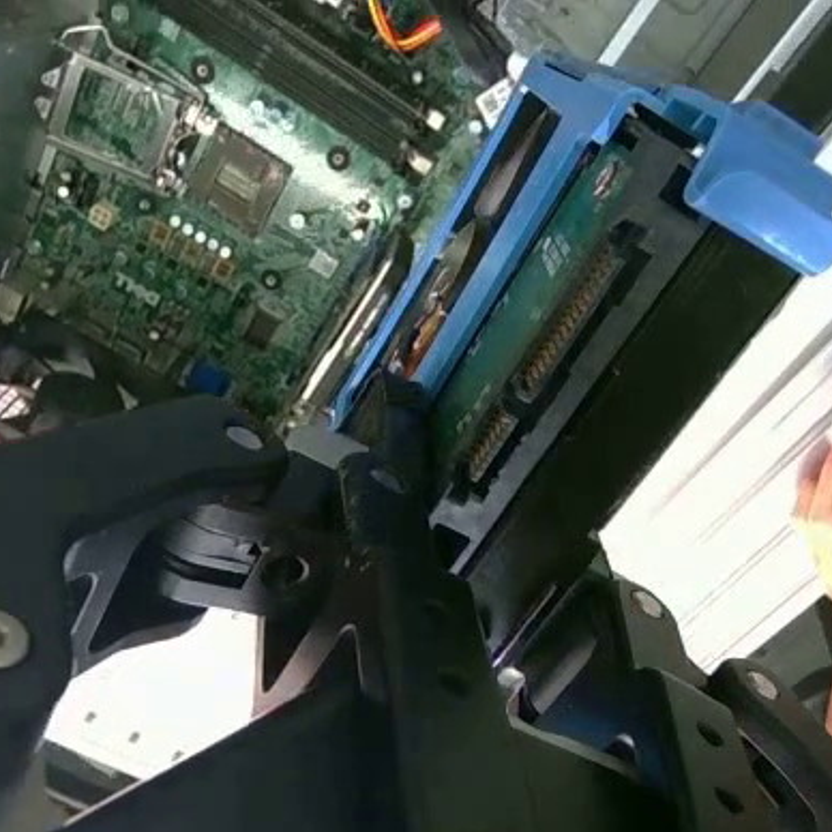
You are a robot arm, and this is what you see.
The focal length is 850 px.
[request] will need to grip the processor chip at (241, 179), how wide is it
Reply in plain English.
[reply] The real-world width of the processor chip at (241, 179) is close to 4.2 cm.
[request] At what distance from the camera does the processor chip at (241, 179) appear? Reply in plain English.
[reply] The processor chip at (241, 179) appears at a camera distance of 42.9 cm.
